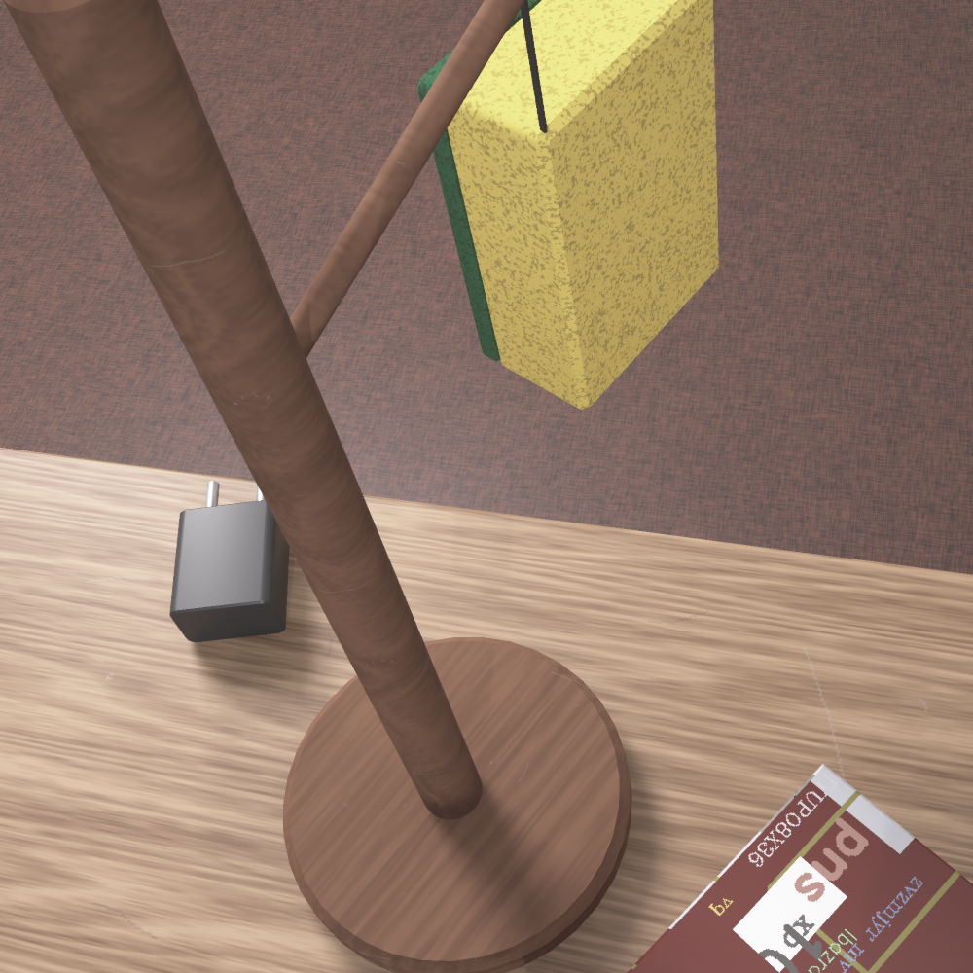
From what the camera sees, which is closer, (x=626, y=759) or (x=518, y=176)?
(x=518, y=176)

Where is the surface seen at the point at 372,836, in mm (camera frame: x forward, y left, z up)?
(418, 35, -106)

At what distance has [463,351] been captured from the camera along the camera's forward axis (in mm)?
1416

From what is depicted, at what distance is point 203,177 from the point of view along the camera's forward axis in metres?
0.206

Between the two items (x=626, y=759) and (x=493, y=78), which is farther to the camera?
(x=626, y=759)

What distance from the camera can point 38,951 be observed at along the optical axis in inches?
16.87

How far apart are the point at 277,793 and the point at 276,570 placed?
0.250 feet

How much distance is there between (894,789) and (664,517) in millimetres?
856

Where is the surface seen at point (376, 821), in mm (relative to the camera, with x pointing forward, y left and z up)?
(420, 34, -103)

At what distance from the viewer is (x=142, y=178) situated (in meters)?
0.201

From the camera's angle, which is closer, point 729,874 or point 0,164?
point 729,874

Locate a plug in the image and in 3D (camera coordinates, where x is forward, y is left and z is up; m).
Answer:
(230, 571), at (0.469, 0.088, -0.029)

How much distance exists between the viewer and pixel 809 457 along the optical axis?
4.196 ft

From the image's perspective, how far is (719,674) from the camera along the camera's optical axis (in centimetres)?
44.5

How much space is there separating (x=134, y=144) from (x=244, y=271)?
0.108 feet

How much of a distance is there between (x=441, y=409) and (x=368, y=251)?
1.123 metres

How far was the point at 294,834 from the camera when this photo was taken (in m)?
0.422

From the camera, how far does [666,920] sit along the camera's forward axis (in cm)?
40.4
